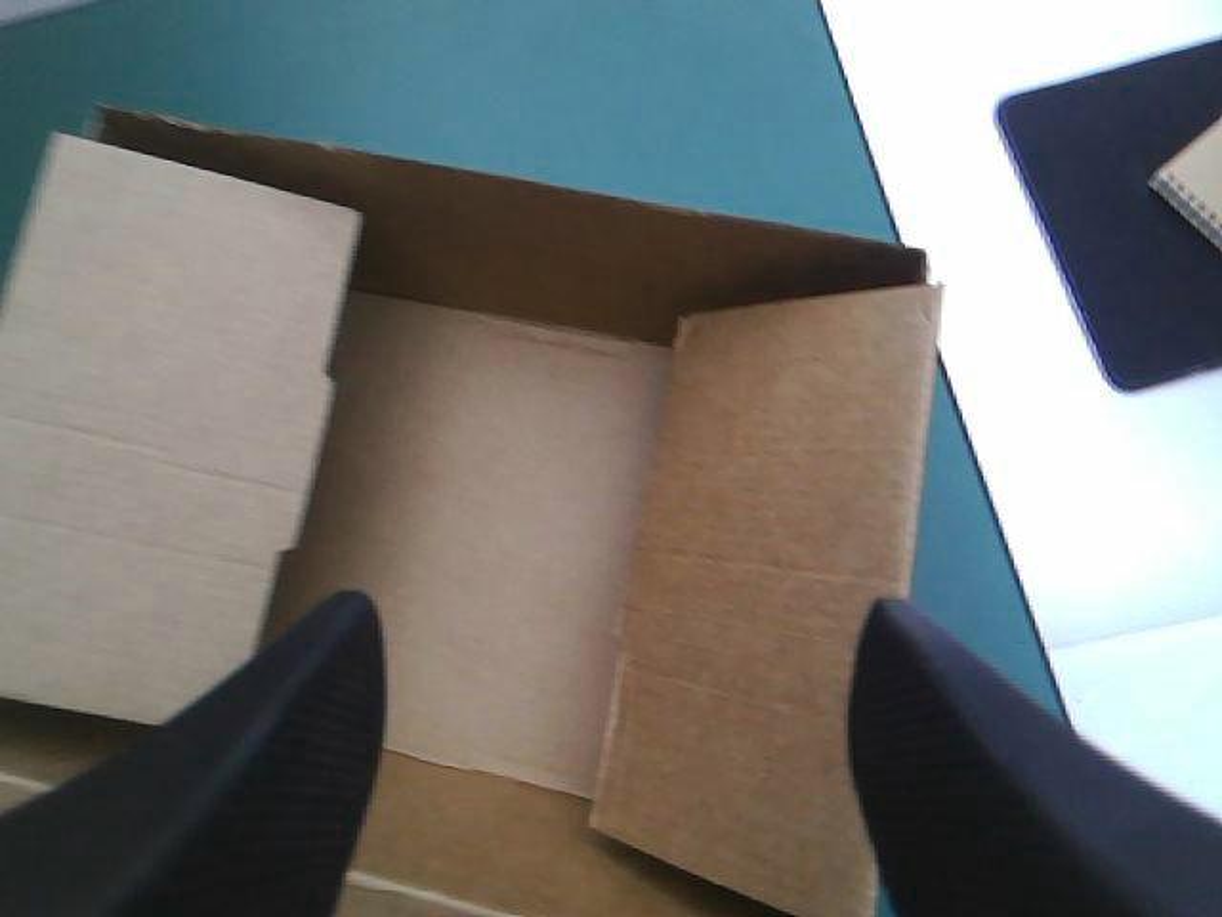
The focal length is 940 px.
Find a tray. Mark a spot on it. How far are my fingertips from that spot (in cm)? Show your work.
Where the fingertips would meet: pixel (619, 662), depth ≈ 12.2 cm
Tray: pixel (1116, 226), depth ≈ 44.2 cm
Ahead = object depth - fingertip depth = 44.2 - 12.2 = 32.0 cm
Right of the fingertips ≈ 23.4 cm
Down from the fingertips ≈ -11.9 cm
Distance = sqrt(ahead^2 + right^2 + down^2) = sqrt(32.0^2 + 23.4^2 + (-11.9)^2) = 41.4 cm
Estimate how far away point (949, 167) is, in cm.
45.2
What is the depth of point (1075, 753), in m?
0.084
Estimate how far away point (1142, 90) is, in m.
0.456
